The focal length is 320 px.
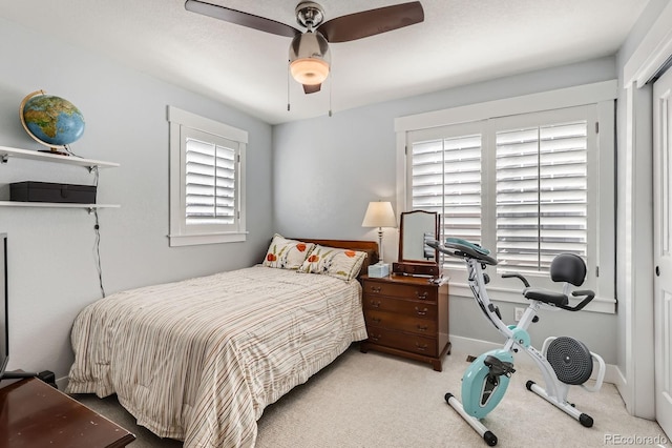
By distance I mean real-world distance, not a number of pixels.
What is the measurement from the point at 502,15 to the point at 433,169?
144cm

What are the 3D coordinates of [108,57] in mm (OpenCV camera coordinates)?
(-1835, -1344, 2609)

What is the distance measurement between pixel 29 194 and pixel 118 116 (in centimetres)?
96

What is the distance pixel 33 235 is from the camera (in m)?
2.23

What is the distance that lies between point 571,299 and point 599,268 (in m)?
0.32

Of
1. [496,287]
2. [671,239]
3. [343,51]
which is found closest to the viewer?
[671,239]

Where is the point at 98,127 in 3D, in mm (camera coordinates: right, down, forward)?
(-1884, -761, 2561)

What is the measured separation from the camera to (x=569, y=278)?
6.84ft

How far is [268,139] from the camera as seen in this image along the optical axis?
4.36m

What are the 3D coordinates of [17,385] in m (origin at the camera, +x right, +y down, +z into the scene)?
(-1.22, 0.62, 1.24)

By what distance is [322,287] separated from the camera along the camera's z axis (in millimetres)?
2844

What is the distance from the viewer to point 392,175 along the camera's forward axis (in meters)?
3.52

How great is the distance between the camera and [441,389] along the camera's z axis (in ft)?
8.07

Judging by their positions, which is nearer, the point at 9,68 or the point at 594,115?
the point at 9,68

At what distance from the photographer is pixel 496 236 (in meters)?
2.97

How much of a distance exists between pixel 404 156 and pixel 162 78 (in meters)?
2.45

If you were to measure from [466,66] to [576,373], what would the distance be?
2444 millimetres

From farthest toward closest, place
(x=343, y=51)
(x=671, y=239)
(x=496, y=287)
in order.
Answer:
(x=496, y=287)
(x=343, y=51)
(x=671, y=239)

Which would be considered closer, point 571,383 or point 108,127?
point 571,383

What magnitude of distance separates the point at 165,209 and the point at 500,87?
11.0 ft

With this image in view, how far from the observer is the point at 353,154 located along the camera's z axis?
3777 mm

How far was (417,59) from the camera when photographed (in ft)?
8.69
